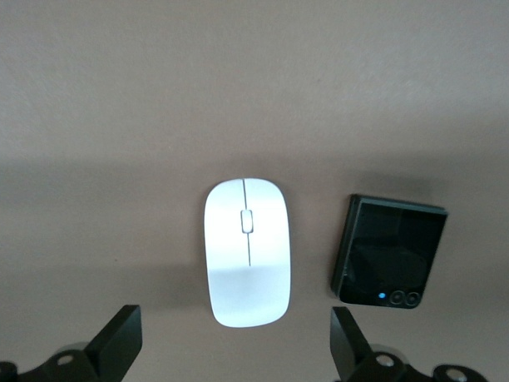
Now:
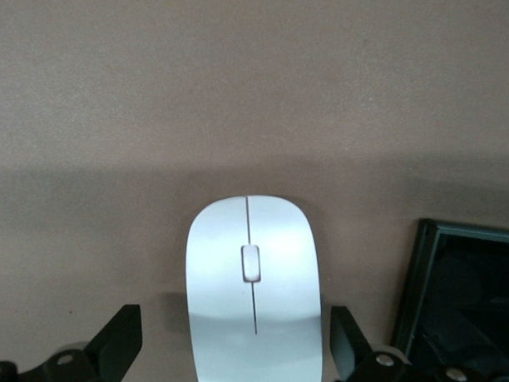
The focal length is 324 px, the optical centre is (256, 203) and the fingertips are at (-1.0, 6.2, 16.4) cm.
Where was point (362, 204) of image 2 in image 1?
[315, 185]
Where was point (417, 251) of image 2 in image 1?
[349, 215]
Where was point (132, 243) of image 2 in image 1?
[162, 211]
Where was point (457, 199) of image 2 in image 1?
[374, 182]
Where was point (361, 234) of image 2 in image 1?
[314, 204]
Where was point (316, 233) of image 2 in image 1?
[287, 203]
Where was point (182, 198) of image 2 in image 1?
[198, 180]
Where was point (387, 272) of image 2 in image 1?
[330, 229]
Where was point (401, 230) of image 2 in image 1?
[339, 202]
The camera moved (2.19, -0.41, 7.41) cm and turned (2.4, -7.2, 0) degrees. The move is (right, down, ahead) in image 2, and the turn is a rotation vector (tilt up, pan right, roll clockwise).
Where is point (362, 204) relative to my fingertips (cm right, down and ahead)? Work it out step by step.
In image 1: (315, 185)
Lens distortion: small
Without the rotation = (315, 185) rotated by (-2.4, 7.2, 0) degrees = (358, 198)
Disparity in y = 198 - 204 = -6 px, too small to triangulate
Depth ≈ 14.7 cm
Right of the camera = (x - centre x) × depth / focal length = (362 - 256) × 14.7 / 324 = 4.8 cm
Down from the camera = (y - centre y) × depth / focal length = (204 - 203) × 14.7 / 324 = 0.0 cm
Offset = (right, down, depth) - fingertips = (4.8, 0.0, 14.7) - (-1.0, 6.2, 16.4) = (5.8, -6.2, -1.7) cm
If I closed now, would that point be between the fingertips? no
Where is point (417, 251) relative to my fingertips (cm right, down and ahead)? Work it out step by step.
In image 1: (349, 215)
Lens distortion: small
Without the rotation = (349, 215) rotated by (-2.4, 7.2, 0) degrees = (395, 230)
Disparity in x = 395 - 417 = -22 px
Pixels from centre = 395 - 256 = 139 px
Depth = (focal length × move right - pixels from centre × move ahead) / disparity = (324 × 2.19 - 139 × 7.41) / (-22) = (709.56 - 1029.99) / (-22) = -320.43 / (-22) = 14.6 cm
Right of the camera = (x - centre x) × depth / focal length = (417 - 256) × 14.6 / 324 = 7.3 cm
Down from the camera = (y - centre y) × depth / focal length = (251 - 203) × 14.6 / 324 = 2.2 cm
Offset = (right, down, depth) - fingertips = (7.3, 2.2, 14.6) - (-1.0, 6.2, 16.4) = (8.3, -4.0, -1.8) cm
If I closed now, would that point be between the fingertips? no
